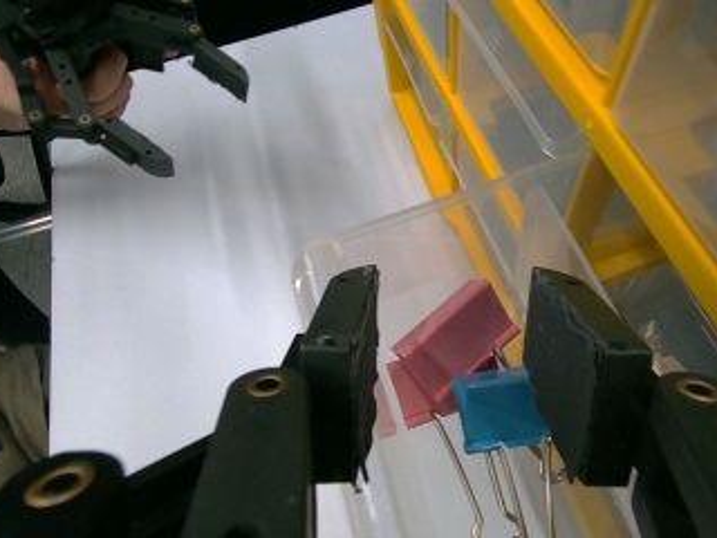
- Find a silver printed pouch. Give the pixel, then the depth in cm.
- Not in frame
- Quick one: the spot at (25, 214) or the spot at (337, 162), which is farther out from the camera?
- The spot at (25, 214)
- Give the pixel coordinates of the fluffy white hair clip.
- Not in view
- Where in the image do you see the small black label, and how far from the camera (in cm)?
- Not in view
